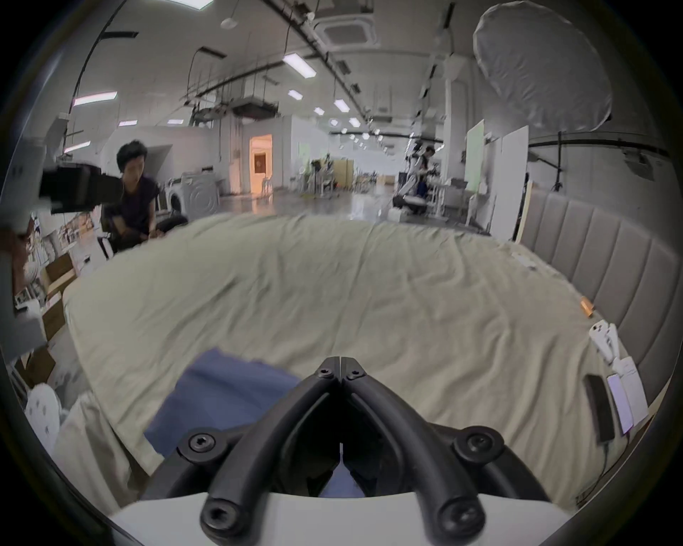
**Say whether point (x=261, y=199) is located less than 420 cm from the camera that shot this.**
No

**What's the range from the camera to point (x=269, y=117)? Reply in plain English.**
Point (x=269, y=117) appears at a camera distance of 559 cm.

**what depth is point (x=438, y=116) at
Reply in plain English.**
Point (x=438, y=116) is at a depth of 500 cm.

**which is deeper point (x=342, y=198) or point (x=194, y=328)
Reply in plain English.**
As for point (x=342, y=198) and point (x=194, y=328), the farther away is point (x=342, y=198).

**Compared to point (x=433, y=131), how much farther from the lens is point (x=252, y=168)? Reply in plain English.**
Relative to the camera, point (x=252, y=168) is deeper than point (x=433, y=131) by 112 cm.

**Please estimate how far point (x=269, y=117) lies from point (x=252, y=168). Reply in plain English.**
Measured in 3D, the distance from point (x=269, y=117) to point (x=252, y=168) is 207 cm.

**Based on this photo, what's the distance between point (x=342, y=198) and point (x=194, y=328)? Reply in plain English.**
The distance separating point (x=342, y=198) and point (x=194, y=328) is roughly 553 cm.

